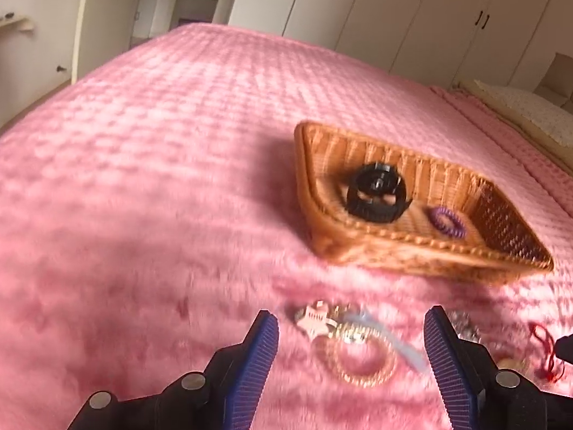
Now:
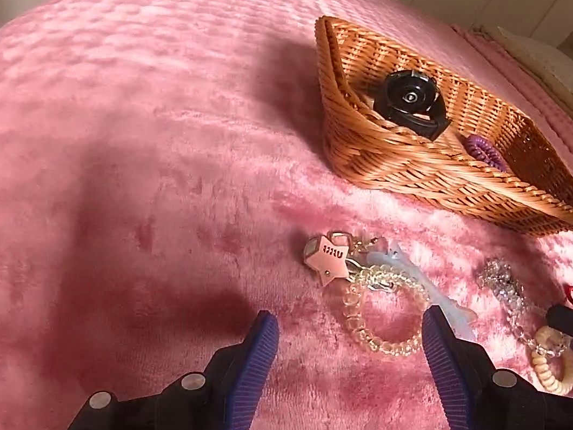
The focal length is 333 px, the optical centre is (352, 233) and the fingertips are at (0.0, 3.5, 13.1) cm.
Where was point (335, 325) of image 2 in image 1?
[319, 366]
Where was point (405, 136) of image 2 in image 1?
[363, 230]
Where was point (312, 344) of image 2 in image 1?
[303, 379]
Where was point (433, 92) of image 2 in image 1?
[395, 178]
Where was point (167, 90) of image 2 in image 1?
[183, 196]
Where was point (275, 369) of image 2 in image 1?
[279, 395]
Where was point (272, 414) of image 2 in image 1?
[277, 424]
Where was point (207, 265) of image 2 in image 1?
[228, 329]
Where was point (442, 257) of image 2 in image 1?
[406, 313]
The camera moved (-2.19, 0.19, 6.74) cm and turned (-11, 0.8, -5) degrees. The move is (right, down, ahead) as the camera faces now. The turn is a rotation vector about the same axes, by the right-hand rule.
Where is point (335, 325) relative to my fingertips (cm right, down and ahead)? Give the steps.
Match in image 1: (319, 366)
Lens distortion: too large to triangulate
Depth by eye ~ 14.8 cm
Right of the camera = (x - centre x) * depth / focal length = (335 - 352) * 14.8 / 333 = -0.8 cm
Down from the camera = (y - centre y) * depth / focal length = (325 - 233) * 14.8 / 333 = 4.1 cm
Offset = (right, down, depth) - fingertips = (-0.8, 4.1, 14.8) - (0.0, 3.5, 13.1) = (-0.8, 0.6, 1.7) cm
Between the fingers? no
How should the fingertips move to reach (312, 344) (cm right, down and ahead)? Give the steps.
Match in image 1: (303, 379)
Lens distortion: too large to triangulate
Depth by eye ~ 13.7 cm
Right of the camera ~ -1.7 cm
Down from the camera ~ 4.8 cm
Offset = (right, down, depth) - fingertips = (-1.7, 4.8, 13.7) - (0.0, 3.5, 13.1) = (-1.7, 1.3, 0.6) cm
Between the fingers? maybe
